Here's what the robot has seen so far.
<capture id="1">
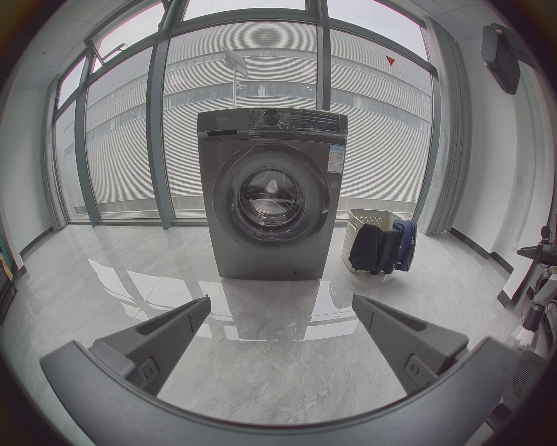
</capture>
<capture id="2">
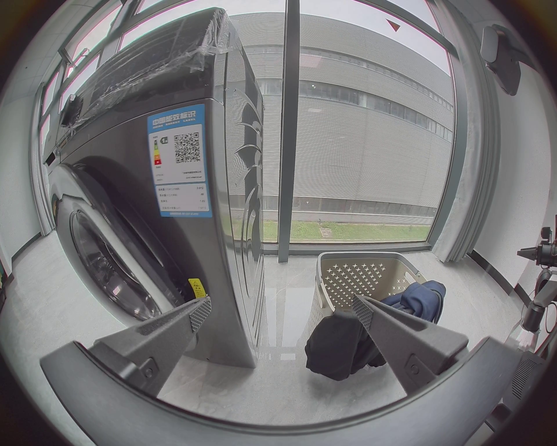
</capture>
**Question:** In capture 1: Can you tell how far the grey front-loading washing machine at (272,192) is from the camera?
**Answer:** Around 62.0 cm.

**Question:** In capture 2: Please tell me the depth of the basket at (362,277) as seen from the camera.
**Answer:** Around 54.9 cm.

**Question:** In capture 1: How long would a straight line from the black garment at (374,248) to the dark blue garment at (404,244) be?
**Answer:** Around 22.9 cm.

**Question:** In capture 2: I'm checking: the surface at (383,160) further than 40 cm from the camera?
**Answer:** Yep.

